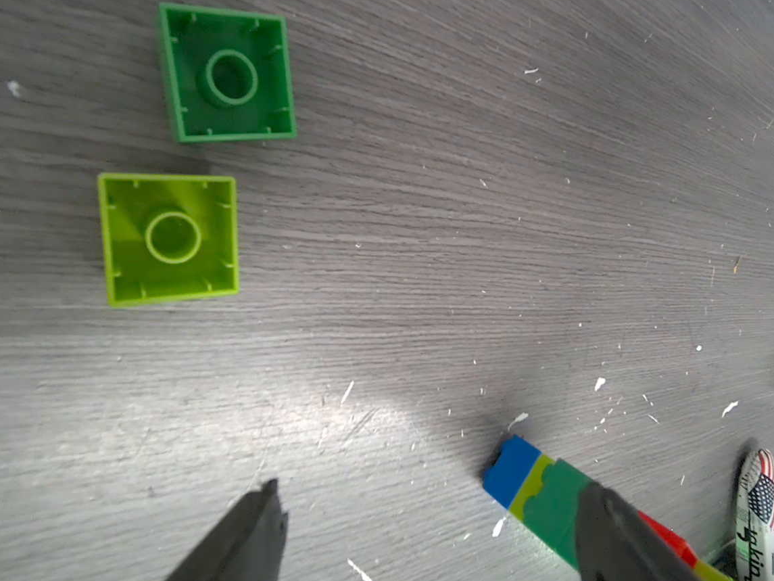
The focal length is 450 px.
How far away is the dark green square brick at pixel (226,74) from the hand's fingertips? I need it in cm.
12.0 cm
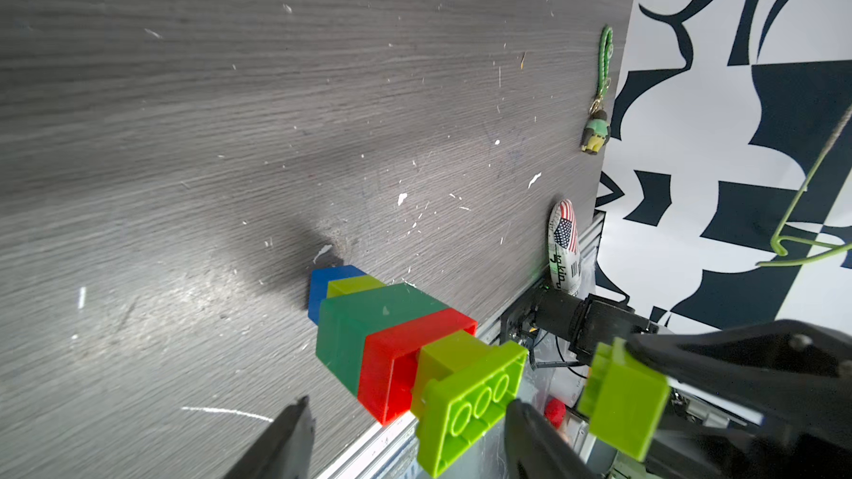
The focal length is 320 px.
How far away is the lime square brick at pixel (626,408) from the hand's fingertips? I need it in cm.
8.8 cm
